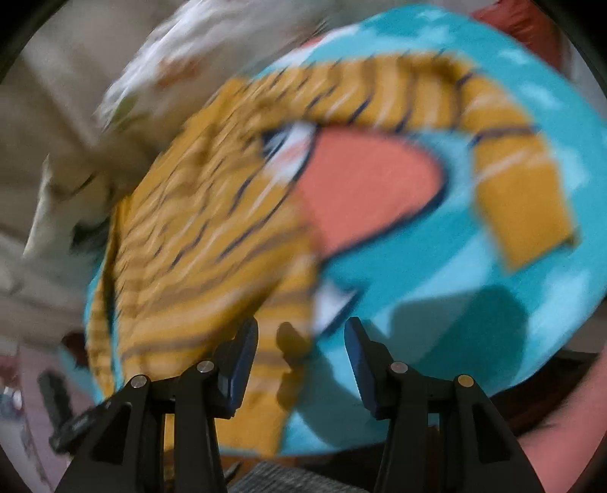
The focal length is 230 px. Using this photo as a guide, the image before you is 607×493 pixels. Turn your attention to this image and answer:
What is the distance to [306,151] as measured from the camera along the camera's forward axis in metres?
0.19

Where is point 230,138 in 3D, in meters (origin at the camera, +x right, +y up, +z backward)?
(-0.086, 0.151, -0.251)

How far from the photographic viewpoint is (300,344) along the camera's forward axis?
140 millimetres

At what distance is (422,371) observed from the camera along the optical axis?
99mm

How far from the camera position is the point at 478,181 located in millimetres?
104

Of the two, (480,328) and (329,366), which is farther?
(329,366)

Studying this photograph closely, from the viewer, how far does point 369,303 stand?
4.96 inches

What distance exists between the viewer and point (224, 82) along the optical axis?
12.44 inches

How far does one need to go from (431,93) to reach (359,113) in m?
0.07

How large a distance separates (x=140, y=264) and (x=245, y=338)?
285 mm

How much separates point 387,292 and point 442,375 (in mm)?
56

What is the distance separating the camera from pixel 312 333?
13.9cm

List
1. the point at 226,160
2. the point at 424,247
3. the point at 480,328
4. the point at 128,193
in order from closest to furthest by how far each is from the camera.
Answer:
the point at 480,328
the point at 424,247
the point at 226,160
the point at 128,193

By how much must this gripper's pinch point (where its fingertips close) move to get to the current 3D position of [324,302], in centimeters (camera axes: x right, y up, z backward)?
(1.4, 1.1, -1.2)

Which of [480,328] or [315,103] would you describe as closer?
[480,328]

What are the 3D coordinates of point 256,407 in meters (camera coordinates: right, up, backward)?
(-0.031, -0.103, -0.139)

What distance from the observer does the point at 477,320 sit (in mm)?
90

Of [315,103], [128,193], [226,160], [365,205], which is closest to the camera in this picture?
[365,205]

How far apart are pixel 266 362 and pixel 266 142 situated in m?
0.20

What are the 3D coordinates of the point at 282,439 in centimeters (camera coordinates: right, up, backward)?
(-1.2, -12.1, -12.4)

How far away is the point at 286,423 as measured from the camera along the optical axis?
0.13m

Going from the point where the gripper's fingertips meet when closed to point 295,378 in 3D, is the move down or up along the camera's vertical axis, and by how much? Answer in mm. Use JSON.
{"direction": "down", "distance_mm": 38}

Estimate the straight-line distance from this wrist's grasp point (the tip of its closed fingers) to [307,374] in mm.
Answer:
34

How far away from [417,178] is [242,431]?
0.703 ft

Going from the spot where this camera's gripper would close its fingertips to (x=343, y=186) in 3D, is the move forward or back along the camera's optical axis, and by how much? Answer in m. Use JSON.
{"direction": "forward", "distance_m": 0.030}

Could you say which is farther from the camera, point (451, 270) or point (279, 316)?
point (279, 316)

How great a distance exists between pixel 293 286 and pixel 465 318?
10.8 centimetres
